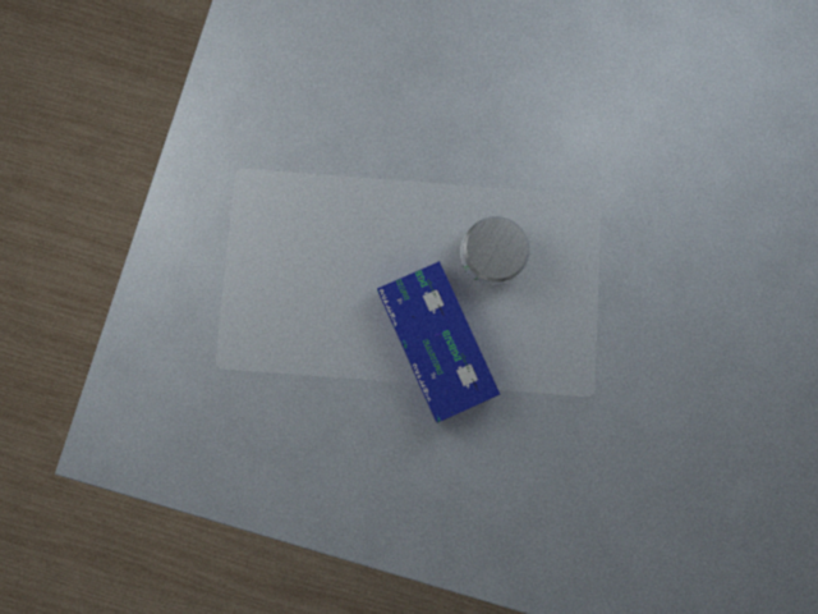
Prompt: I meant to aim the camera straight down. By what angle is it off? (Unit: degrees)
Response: 7

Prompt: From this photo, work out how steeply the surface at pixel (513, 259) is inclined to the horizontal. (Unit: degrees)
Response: 0

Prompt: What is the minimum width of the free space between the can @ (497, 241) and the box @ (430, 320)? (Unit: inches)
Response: 1

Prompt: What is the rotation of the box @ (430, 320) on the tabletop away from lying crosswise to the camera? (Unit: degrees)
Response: 66

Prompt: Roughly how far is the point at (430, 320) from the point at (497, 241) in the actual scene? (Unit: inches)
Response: 5

